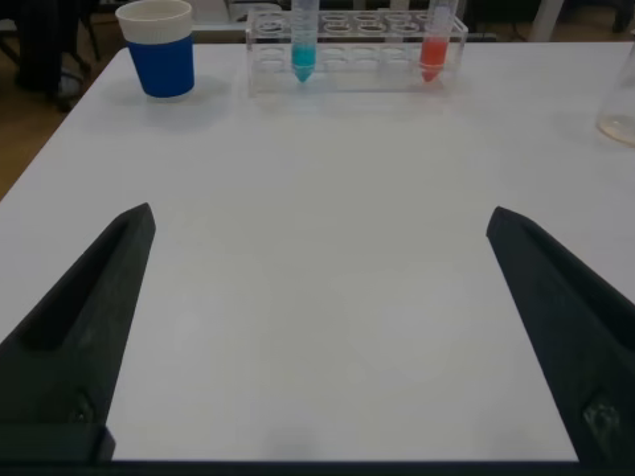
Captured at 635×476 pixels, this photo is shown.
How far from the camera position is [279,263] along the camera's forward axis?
304mm

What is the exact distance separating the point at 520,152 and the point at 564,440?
0.28 metres

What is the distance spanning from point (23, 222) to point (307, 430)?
274 mm

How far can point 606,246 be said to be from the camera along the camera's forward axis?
1.087ft

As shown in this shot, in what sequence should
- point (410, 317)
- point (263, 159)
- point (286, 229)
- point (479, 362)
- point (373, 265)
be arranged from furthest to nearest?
point (263, 159), point (286, 229), point (373, 265), point (410, 317), point (479, 362)

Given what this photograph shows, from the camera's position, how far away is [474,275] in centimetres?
30.4

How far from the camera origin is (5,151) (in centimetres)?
165.5

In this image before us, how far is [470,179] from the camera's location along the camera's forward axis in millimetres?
388

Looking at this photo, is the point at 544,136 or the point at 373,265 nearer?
the point at 373,265

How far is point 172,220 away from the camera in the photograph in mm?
332

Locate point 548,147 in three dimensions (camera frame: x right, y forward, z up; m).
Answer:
(0.224, 0.430, 0.088)

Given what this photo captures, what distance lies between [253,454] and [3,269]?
8.82 inches

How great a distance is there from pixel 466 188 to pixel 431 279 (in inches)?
4.59

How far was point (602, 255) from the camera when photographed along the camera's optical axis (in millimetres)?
324

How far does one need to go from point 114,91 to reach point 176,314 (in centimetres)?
34.6

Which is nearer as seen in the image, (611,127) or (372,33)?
(611,127)

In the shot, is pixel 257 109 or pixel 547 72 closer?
pixel 257 109

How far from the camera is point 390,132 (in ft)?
1.44

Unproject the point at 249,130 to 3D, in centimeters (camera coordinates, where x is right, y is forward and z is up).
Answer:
(-7.0, 43.5, 11.1)

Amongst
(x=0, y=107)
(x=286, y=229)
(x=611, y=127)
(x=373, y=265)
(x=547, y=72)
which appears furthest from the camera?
(x=0, y=107)

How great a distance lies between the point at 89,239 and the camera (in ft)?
1.02

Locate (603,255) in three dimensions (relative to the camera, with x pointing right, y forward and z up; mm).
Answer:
(208, 324, -13)

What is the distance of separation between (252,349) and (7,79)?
2633mm
